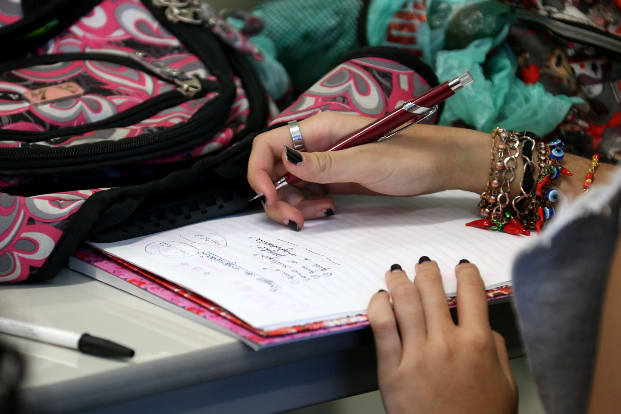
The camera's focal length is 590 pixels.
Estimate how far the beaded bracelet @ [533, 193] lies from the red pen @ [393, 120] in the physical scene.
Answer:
about 10.8 cm
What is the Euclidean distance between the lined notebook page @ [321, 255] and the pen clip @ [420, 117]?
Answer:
about 11.0 cm
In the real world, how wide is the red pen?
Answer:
about 1.2 cm
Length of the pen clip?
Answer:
about 4.3 cm
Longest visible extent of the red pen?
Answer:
about 15.5 cm
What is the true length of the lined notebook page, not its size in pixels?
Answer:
about 24.7 cm
